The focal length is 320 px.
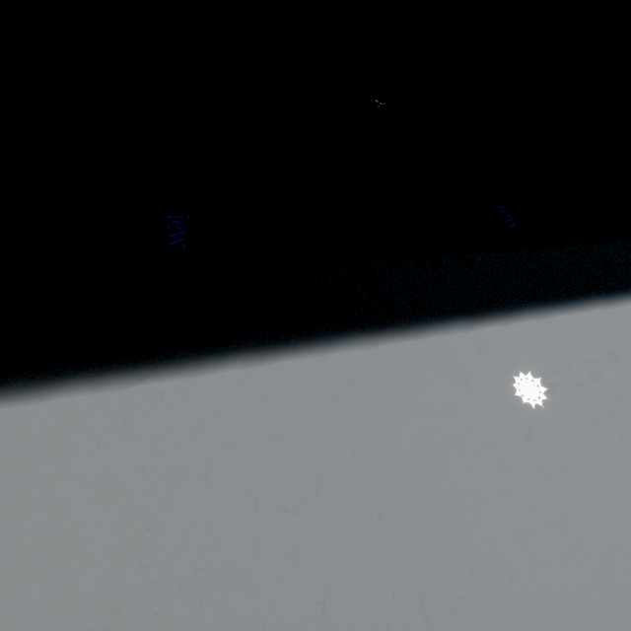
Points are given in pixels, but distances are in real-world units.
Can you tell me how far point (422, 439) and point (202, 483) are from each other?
1.04m

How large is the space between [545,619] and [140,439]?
184 centimetres

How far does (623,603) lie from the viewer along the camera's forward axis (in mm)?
1368

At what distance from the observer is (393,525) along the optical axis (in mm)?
1353

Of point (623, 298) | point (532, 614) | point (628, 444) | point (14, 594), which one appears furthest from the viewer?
point (623, 298)

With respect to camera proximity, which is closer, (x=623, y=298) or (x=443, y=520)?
(x=443, y=520)

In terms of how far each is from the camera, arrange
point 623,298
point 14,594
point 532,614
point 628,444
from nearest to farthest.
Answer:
point 14,594, point 532,614, point 628,444, point 623,298

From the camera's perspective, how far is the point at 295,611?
1149 millimetres

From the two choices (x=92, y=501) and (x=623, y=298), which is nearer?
(x=92, y=501)

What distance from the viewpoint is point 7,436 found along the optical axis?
1.24 metres

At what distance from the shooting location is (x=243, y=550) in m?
1.21

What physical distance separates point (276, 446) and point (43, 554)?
87 centimetres

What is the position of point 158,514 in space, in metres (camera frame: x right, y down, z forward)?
(-0.61, 0.77, 1.22)

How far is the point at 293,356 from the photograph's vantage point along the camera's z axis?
165 cm

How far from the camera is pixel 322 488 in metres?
1.37

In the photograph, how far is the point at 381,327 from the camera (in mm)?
1853

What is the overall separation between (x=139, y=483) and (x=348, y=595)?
3.02 ft

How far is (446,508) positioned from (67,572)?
1.48 m

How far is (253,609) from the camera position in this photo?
1.13m

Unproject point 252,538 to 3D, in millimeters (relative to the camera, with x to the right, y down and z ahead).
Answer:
(-245, 872, 1232)

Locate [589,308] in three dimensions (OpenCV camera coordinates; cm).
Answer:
(198, -5, 229)

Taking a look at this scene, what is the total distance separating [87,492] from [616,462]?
2556 mm

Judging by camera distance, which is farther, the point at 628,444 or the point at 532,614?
the point at 628,444
